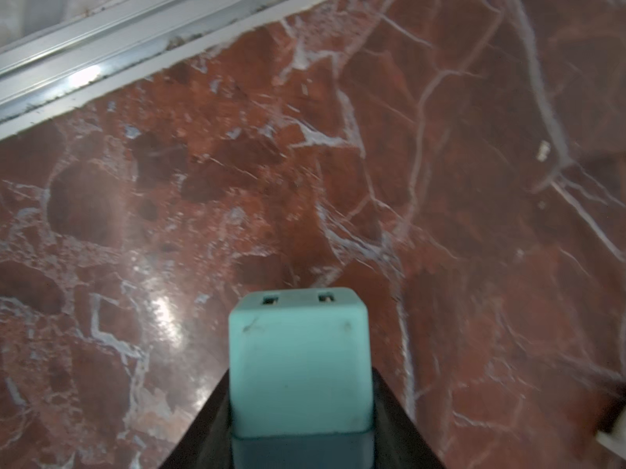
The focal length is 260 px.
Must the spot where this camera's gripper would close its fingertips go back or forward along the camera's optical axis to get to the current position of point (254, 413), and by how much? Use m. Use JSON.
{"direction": "back", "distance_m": 0.024}

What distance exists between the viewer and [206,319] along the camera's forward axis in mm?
116

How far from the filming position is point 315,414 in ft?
0.235

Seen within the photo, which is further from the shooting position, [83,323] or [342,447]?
[83,323]

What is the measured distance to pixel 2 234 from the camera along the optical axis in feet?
0.362

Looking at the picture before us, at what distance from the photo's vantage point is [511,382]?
126mm

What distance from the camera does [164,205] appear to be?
11.5cm

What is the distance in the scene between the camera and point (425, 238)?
12.3cm

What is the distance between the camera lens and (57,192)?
0.366 feet

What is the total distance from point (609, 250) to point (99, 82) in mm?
245

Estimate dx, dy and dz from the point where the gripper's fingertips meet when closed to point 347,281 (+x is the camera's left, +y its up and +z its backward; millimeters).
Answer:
(-19, 30, -26)

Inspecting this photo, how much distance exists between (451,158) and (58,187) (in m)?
0.176

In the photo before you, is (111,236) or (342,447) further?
(111,236)

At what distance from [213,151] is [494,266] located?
0.138 m

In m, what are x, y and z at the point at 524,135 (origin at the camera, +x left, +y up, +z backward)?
(-0.098, 0.043, -0.125)

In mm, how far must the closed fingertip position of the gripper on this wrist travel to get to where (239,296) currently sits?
45

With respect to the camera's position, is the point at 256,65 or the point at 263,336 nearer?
the point at 263,336

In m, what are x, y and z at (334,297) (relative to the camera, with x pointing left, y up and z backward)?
(-0.007, -0.019, -0.084)

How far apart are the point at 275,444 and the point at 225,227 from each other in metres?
0.078

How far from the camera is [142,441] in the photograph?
11.5 centimetres

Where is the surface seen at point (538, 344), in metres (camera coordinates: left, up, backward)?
(-0.105, -0.048, -0.127)

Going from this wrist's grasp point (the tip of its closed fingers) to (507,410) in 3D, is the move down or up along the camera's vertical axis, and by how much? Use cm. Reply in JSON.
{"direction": "down", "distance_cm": 2.6}

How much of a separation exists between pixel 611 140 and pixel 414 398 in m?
0.146

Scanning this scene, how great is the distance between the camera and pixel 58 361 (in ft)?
0.369

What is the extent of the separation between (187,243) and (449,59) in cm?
14.3
